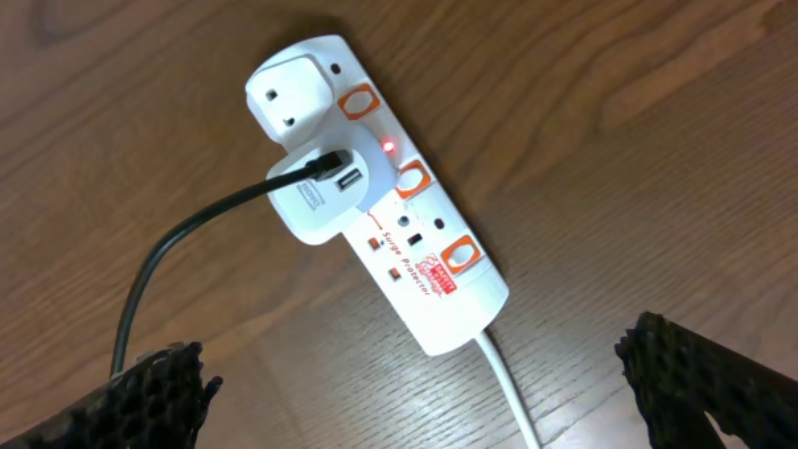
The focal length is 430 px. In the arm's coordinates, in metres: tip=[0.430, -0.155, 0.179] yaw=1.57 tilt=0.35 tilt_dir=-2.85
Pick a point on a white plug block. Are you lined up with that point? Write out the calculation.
White plug block: at (415, 243)
Where the gripper would land: (427, 242)
Offset right in the picture ~ -0.007 m
Offset up in the picture ~ -0.001 m
Picture right, in the arm's axes = (cos(yaw), sin(yaw)) = (cos(1.57), sin(1.57)) = (0.001, 1.000)
Picture up, in the arm's axes = (-sin(yaw), cos(yaw)) = (-1.000, 0.001)
Move = offset right * picture right + offset up * picture up = -0.007 * (0.001, 1.000) + (-0.001) * (-1.000, 0.001) = (0.001, -0.007) m
Target = tip + move = (0.430, -0.155) + (0.001, -0.007) = (0.431, -0.162) m
Distance to move = sqrt(0.001**2 + (-0.007)**2) = 0.007 m
Lined up (within 0.02 m)? 0.007 < 0.02, so yes
